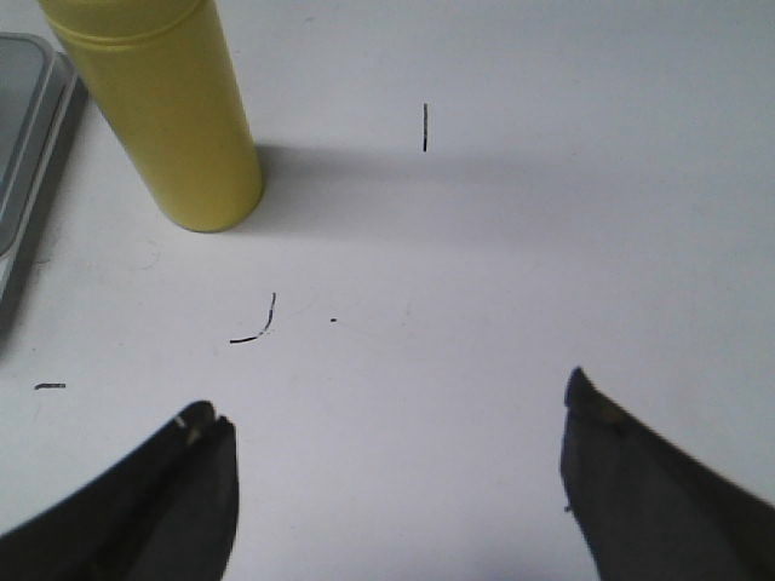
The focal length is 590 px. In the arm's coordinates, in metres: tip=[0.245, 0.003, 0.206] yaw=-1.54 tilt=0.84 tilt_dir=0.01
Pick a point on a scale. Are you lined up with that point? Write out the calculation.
Scale: at (41, 90)
Spot straight below the gripper: (391, 527)
Gap right in the image: about -0.194 m
Gap up in the image: about 0.230 m
Image right, in the arm's axes = (cos(yaw), sin(yaw)) = (cos(-1.54), sin(-1.54)) = (0.031, -1.000)
Image up, in the arm's axes = (-sin(yaw), cos(yaw)) = (1.000, 0.031)
Move = gap right * image right + gap up * image up = -0.194 * (0.031, -1.000) + 0.230 * (1.000, 0.031) = (0.224, 0.201) m
Goal = tip + move = (0.245, 0.003) + (0.224, 0.201) = (0.469, 0.204) m
Distance to move = sqrt(0.224^2 + 0.201^2) = 0.301 m
Lined up (within 0.02 m)? 0.301 >= 0.02, so no
